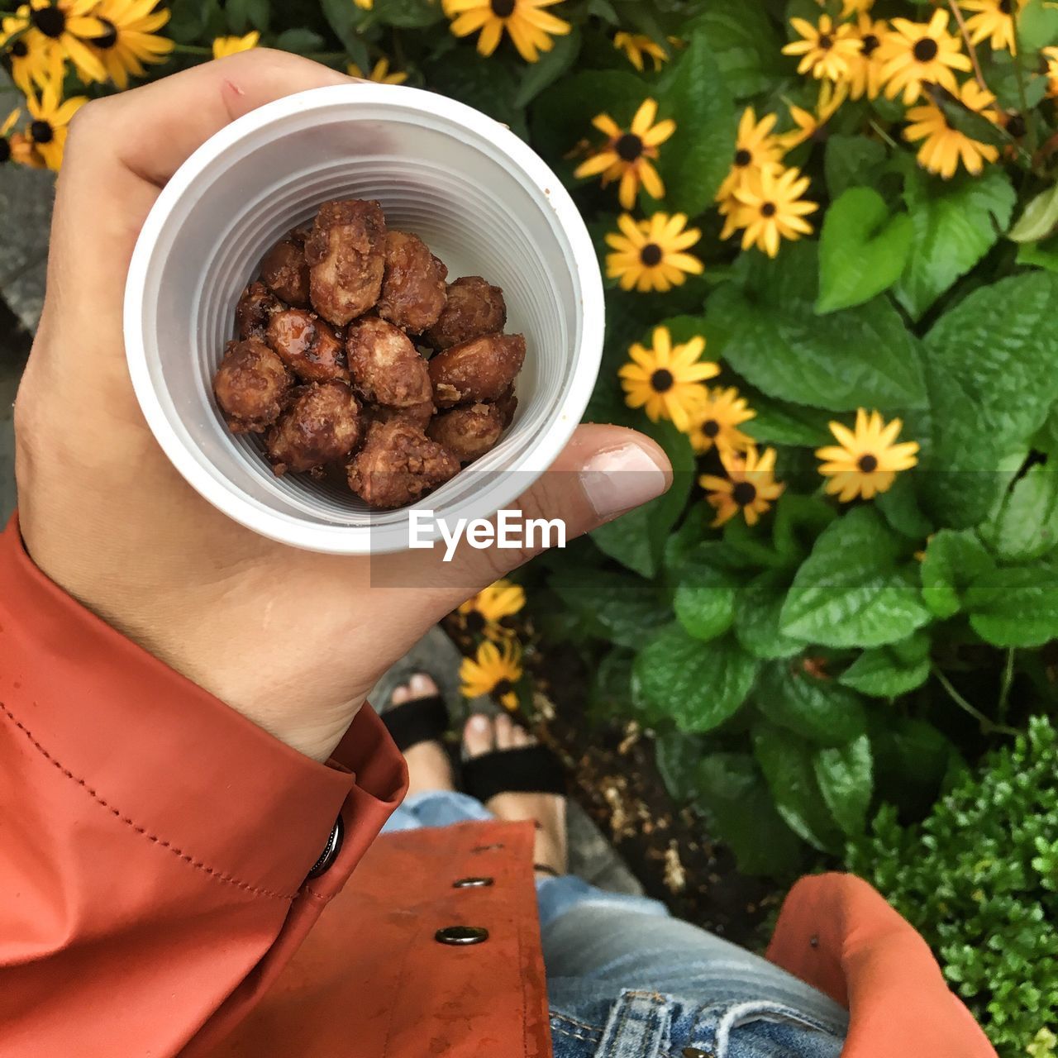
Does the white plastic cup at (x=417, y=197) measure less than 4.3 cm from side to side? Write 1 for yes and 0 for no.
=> 0
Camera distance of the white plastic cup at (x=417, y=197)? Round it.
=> 23 cm
